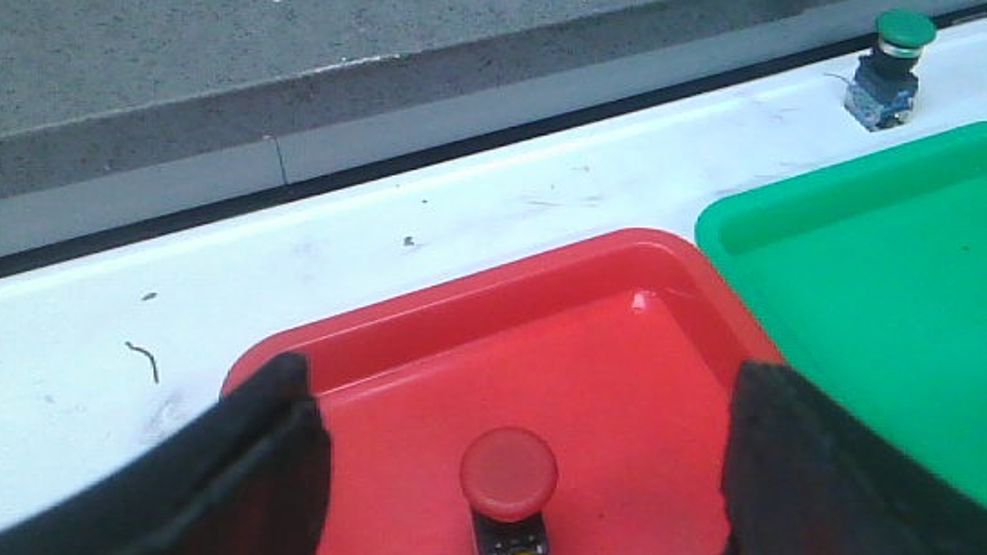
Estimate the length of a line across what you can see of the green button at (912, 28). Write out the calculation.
Physical size ~ 3.8 cm
Endpoints: (877, 28), (935, 28)
Size in pixels = 935 - 877 = 58 px
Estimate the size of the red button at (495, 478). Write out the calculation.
Physical size ~ 3.7 cm
Endpoints: (463, 489), (554, 459)
Size in pixels = sqrt((554 - 463)**2 + (489 - 459)**2) = 96 px
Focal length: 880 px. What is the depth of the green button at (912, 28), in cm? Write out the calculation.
Distance from the camera = focal length * physical size / size in pixels = 880 * 3.8 / 58 = 57.7 cm
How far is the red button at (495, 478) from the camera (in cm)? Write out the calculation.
Distance from the camera = focal length * physical size / size in pixels = 880 * 3.7 / 96 = 33.9 cm
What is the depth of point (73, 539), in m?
0.070
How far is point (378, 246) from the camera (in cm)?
53.5
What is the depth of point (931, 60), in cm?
69.0
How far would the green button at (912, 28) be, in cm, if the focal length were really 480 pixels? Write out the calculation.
Distance from the camera = focal length * physical size / size in pixels = 480 * 3.8 / 58 = 31.4 cm
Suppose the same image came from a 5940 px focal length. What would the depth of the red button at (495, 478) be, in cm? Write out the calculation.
Distance from the camera = focal length * physical size / size in pixels = 5940 * 3.7 / 96 = 228.9 cm
